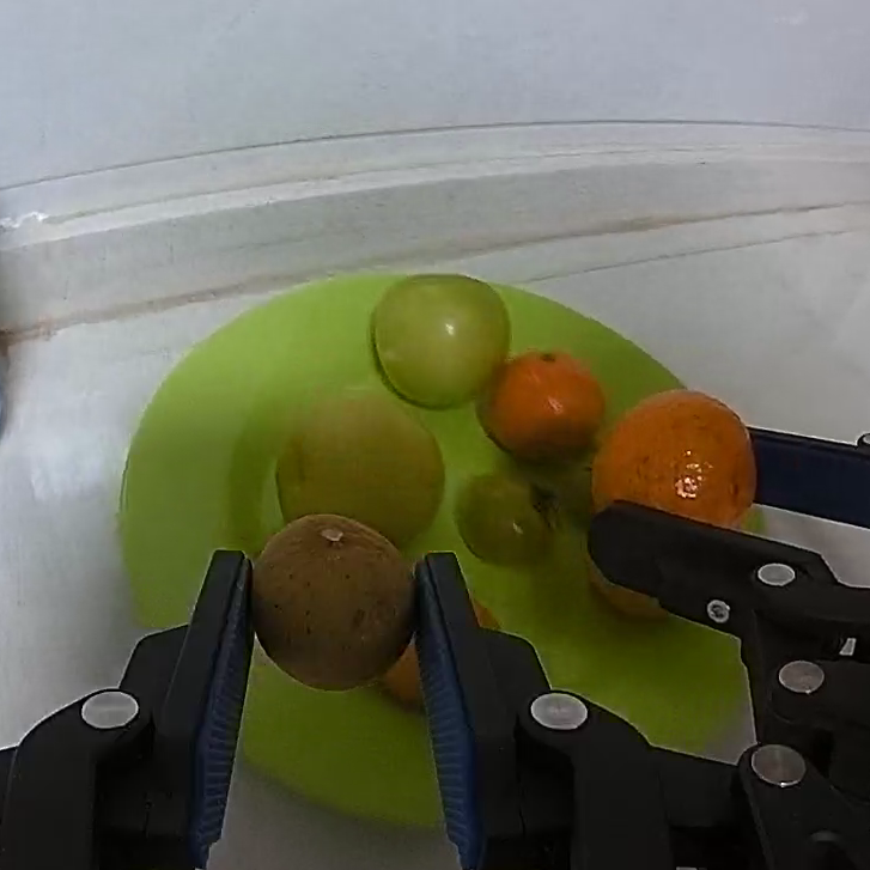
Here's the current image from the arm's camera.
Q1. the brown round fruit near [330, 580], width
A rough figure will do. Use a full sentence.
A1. The true width of the brown round fruit near [330, 580] is 2 cm.

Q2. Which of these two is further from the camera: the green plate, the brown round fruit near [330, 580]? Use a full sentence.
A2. Comparing how far the green plate and the brown round fruit near [330, 580] are from the camera, the farther is the green plate.

